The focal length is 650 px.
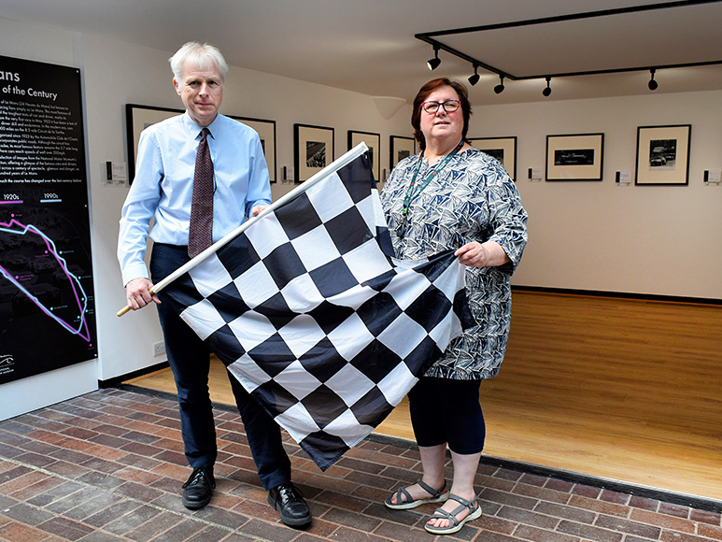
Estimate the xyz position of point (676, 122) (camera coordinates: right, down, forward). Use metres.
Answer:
(3.57, -1.68, 7.44)

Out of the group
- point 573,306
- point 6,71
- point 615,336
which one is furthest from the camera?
point 573,306

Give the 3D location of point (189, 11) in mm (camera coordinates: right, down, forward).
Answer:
(-951, -1434, 3602)

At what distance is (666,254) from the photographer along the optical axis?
761 centimetres

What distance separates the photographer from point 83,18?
12.0ft

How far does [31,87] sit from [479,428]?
10.2ft

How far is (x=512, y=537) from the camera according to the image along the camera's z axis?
7.79 feet

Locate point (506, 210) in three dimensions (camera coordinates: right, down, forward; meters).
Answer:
(0.51, -0.21, 2.27)

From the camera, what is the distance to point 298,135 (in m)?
6.00

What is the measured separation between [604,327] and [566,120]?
2933 millimetres

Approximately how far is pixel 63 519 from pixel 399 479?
1.37 metres

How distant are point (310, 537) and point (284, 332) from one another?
756 millimetres

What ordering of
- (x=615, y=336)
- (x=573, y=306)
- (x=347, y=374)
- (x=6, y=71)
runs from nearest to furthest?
1. (x=347, y=374)
2. (x=6, y=71)
3. (x=615, y=336)
4. (x=573, y=306)

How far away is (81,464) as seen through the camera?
3.04 m

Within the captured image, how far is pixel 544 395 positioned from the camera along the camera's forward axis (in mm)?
4198

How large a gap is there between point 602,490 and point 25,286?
320 cm

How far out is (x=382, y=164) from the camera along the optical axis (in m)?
7.67

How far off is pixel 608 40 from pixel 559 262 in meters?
3.98

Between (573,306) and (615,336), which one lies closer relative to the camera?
(615,336)

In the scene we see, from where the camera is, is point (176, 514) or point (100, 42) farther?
point (100, 42)

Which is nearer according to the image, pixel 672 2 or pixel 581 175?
pixel 672 2

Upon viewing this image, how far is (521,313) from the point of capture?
22.9ft

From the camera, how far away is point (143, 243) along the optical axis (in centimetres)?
248
